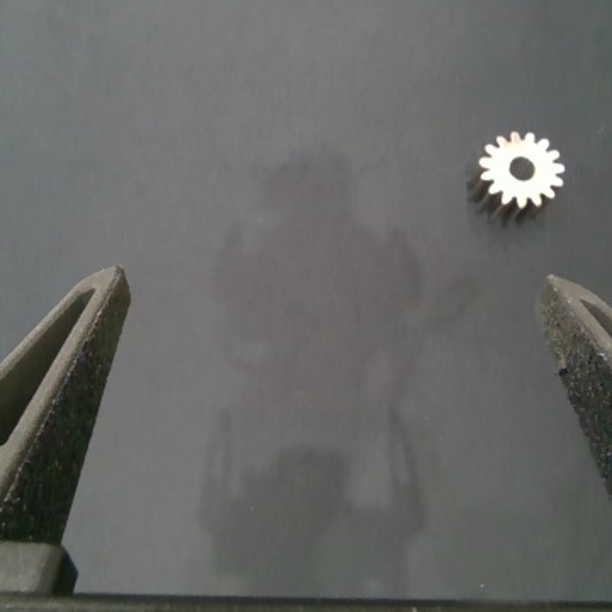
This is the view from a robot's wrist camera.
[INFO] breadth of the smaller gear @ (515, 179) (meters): 0.046
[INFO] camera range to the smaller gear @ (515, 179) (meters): 0.332
